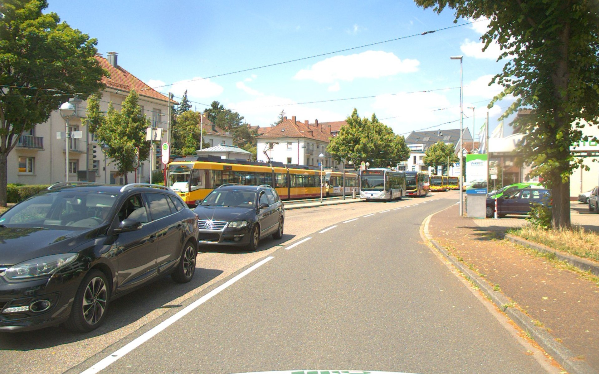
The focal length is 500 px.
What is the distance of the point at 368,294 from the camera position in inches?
281

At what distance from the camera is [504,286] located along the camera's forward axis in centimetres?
752

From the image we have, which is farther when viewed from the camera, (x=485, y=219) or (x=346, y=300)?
(x=485, y=219)

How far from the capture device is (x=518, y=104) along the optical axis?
42.6 ft

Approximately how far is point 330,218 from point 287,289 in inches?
614

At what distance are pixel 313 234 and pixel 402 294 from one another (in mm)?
8761

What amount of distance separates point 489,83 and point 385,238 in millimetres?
5194

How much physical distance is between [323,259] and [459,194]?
1616 cm

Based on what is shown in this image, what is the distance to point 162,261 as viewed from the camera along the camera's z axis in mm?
6890

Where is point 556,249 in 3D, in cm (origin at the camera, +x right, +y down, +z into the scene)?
(524, 130, 1050)

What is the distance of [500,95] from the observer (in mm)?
12633

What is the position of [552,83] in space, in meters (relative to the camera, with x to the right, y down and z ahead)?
(6.57, -2.54, 13.30)

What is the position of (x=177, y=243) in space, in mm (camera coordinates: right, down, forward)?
(-1859, 835, 7372)

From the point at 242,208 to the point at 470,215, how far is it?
53.4 feet

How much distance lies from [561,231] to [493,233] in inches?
108

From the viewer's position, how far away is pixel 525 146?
13.5 m

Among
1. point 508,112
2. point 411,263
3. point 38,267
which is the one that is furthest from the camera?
point 508,112

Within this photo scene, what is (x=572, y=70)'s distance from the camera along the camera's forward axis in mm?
13431

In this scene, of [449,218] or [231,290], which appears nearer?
[231,290]

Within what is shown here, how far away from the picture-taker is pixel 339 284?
789 cm

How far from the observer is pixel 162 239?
6765mm

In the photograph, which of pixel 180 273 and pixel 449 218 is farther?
pixel 449 218

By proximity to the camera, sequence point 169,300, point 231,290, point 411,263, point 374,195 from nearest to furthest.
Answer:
point 169,300 < point 231,290 < point 411,263 < point 374,195
